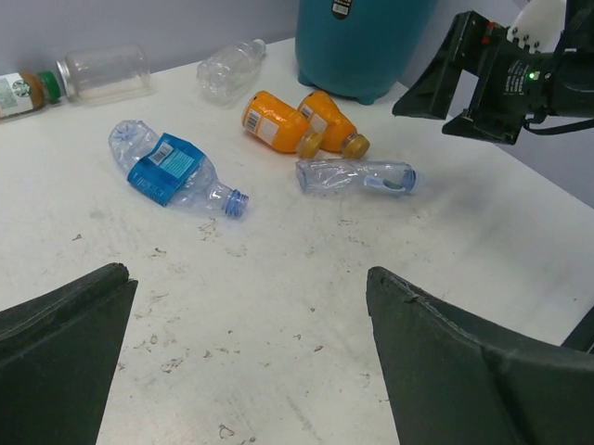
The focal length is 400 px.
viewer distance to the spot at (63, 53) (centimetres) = 57.3
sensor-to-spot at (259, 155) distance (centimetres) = 59.2
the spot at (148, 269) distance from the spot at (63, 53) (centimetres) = 38.4
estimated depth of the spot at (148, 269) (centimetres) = 43.4
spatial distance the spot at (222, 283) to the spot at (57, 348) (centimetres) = 35.5
